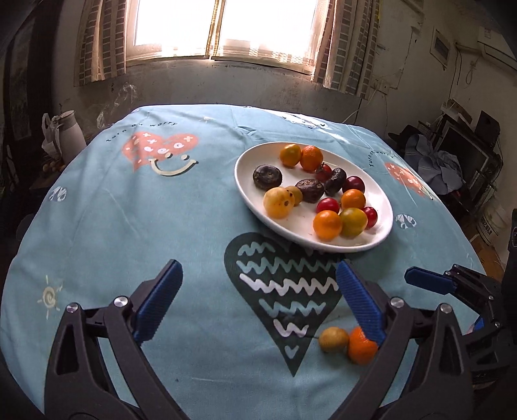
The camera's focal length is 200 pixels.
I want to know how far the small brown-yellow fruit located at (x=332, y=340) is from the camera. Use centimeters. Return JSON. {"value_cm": 14}
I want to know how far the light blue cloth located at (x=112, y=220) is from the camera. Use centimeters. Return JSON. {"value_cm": 20}
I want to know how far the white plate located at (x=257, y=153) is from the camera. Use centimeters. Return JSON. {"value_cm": 33}
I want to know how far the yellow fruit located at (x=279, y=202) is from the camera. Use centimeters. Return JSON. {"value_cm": 23}
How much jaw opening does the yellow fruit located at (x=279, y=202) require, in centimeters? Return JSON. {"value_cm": 4}
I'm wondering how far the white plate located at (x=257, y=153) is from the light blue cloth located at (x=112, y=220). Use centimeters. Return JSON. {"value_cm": 25}
